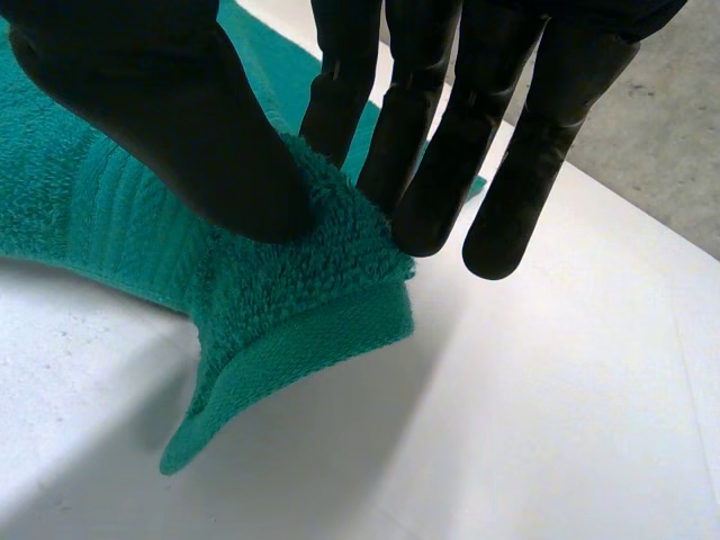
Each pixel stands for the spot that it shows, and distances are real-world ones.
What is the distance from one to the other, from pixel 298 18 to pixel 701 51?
1.456 ft

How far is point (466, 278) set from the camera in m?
0.275

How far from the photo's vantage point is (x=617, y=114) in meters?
0.528

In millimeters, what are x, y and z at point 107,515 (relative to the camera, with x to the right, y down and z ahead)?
(-69, 69, 121)

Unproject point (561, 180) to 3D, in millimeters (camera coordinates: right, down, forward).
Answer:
(233, -97, 500)

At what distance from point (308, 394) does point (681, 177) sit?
563mm

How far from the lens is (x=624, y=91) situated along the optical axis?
51.4 cm

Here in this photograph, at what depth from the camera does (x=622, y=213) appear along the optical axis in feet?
1.651

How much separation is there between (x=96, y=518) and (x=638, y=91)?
0.619 meters

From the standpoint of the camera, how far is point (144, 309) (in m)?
0.162

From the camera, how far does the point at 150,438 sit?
0.138 metres

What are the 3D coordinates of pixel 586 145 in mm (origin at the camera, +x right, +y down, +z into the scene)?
(292, -153, 557)

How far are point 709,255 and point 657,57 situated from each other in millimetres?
244

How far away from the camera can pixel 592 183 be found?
54.3 cm

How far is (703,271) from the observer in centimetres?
47.5

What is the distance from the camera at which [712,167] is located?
0.508m
